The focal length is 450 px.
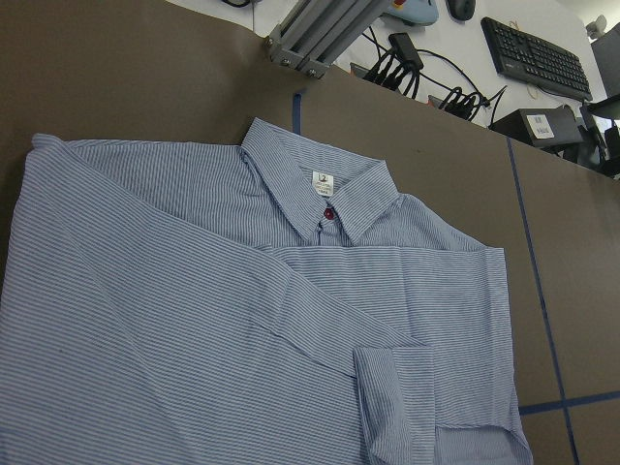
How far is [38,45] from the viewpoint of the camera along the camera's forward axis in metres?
0.346

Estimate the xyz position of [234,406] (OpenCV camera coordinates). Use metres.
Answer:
(-0.058, 0.132, 0.347)

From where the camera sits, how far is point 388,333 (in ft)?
1.501

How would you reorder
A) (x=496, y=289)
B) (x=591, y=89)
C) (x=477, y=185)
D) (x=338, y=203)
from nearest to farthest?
1. (x=338, y=203)
2. (x=496, y=289)
3. (x=477, y=185)
4. (x=591, y=89)

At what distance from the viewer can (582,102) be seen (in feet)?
3.979

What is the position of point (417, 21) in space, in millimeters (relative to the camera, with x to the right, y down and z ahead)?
(193, -387, 817)

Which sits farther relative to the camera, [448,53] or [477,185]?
[448,53]

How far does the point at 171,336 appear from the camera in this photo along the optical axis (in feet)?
1.104

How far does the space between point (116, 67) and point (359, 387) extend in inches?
13.86

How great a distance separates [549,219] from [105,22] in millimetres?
666

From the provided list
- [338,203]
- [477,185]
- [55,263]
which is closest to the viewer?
[55,263]

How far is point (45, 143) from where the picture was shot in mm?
316

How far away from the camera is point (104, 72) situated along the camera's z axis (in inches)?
14.52

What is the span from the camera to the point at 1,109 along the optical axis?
0.318 m

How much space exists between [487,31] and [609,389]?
0.775m

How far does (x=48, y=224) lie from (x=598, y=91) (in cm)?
150.5

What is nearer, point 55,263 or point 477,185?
point 55,263

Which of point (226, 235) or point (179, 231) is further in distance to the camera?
point (226, 235)

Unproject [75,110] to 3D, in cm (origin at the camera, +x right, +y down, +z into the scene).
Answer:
(-18.2, -9.6, 34.7)

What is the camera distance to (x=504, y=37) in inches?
40.72

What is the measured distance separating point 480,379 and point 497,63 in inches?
30.22

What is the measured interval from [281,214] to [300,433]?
19.3cm

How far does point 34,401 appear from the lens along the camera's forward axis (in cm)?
27.9
